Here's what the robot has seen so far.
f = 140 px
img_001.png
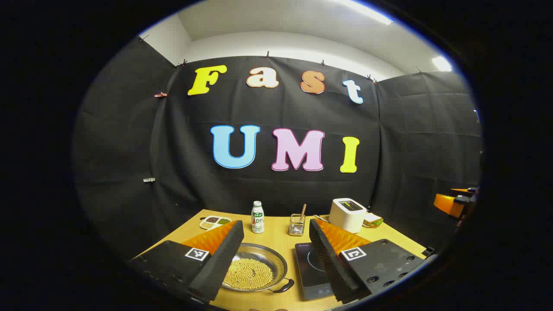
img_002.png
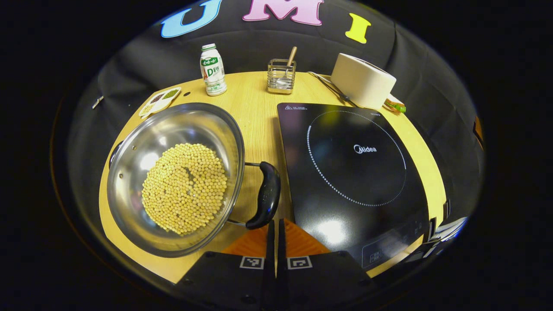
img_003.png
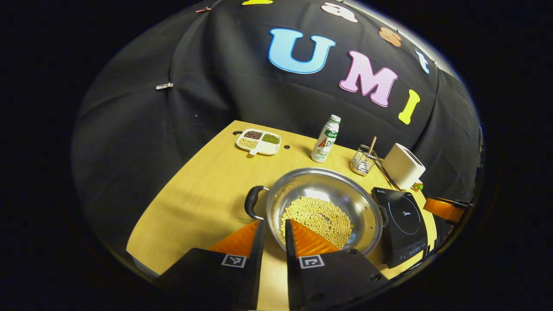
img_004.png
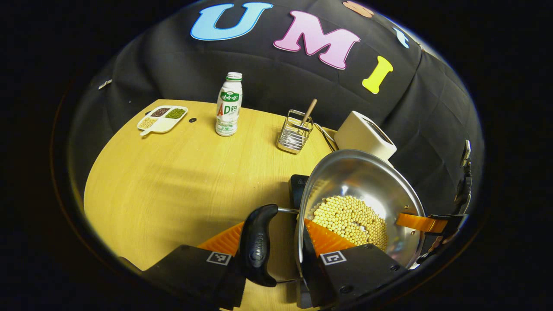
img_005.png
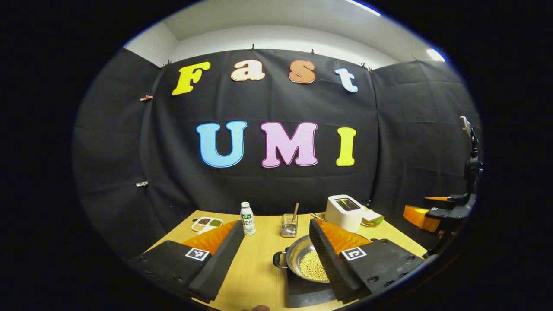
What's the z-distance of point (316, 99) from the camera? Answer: 89.1cm from the camera.
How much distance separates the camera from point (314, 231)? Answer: Maybe 11.5cm.
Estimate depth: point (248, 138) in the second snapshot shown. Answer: 26.2cm, roughly.
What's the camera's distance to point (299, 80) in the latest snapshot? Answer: Somewhere near 88.3cm.
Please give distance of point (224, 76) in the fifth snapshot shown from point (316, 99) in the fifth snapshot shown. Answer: Roughly 73.0cm.
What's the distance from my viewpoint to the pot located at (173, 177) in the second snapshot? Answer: Depth: 18.8cm.
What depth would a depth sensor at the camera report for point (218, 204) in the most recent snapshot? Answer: Point (218, 204) in the most recent snapshot sits about 86.1cm away.
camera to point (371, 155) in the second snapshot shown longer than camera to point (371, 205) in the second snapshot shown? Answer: Yep
